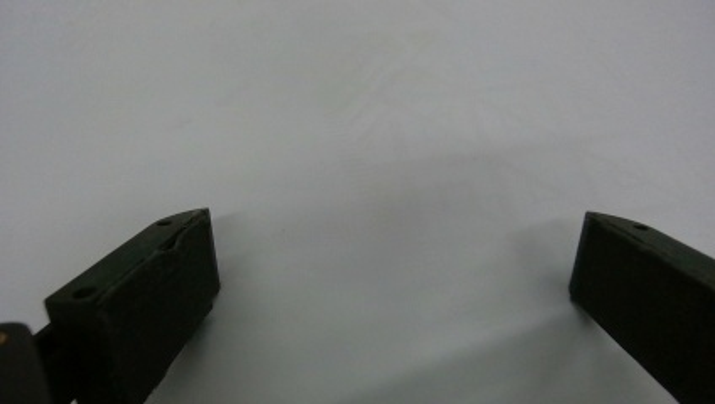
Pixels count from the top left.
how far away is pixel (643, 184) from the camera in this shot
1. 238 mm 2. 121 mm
2. 121 mm
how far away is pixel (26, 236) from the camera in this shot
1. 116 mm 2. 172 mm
1. 116 mm
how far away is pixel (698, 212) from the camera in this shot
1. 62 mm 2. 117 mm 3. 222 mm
2. 117 mm
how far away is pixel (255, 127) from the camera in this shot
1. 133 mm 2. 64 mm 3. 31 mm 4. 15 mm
1. 133 mm
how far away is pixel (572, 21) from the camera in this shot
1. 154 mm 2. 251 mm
1. 154 mm
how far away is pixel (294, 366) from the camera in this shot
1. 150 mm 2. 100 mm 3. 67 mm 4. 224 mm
2. 100 mm
